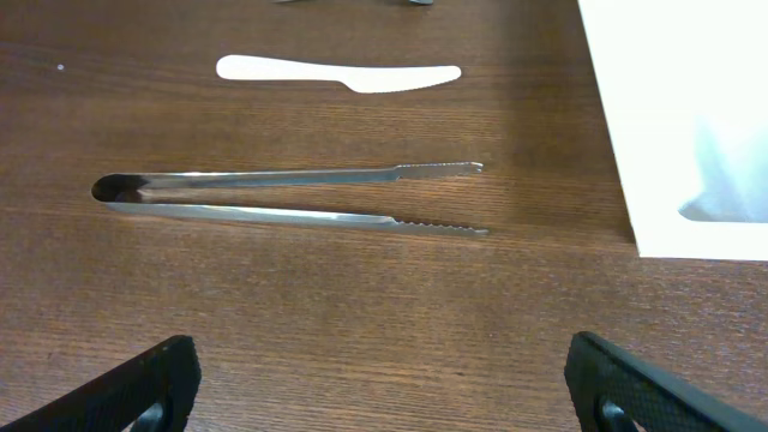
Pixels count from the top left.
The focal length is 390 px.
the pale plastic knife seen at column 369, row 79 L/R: Left.
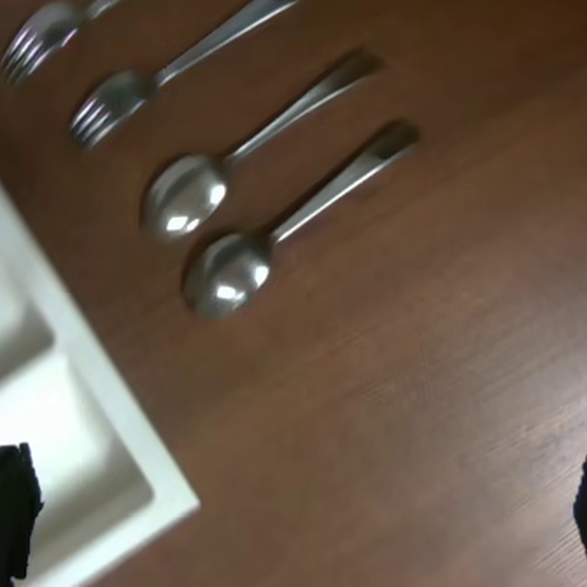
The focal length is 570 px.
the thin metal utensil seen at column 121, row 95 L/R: Left.
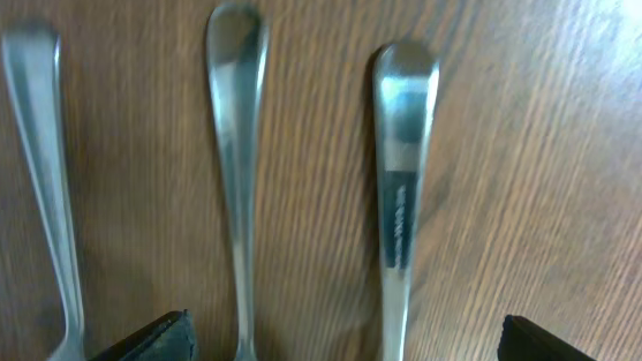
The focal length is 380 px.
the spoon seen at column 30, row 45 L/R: Left.
